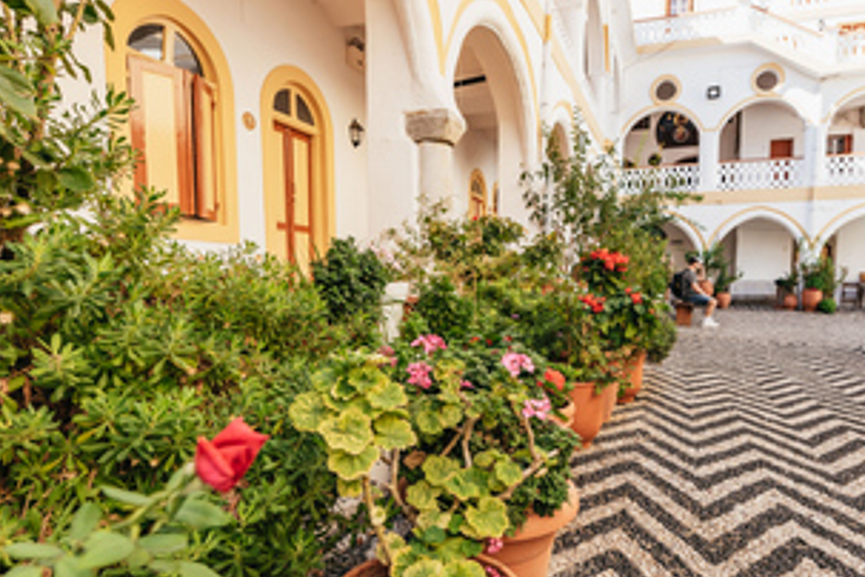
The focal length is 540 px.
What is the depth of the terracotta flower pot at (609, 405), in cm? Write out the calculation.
Opposite edges: (611, 382), (605, 423)
Physical size ≈ 28.0 cm
Size in pixels = √((611 - 605)² + (423 - 382)²) = 41 px
Distance from the camera = focal length × physical size / size in pixels = 540 × 28.0 / 41 = 368.8 cm
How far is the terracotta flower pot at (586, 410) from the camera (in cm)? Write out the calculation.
Opposite edges: (585, 382), (588, 445)
Physical size ≈ 37.4 cm
Size in pixels = √((588 - 585)² + (445 - 382)²) = 63 px
Distance from the camera = focal length × physical size / size in pixels = 540 × 37.4 / 63 = 320.6 cm
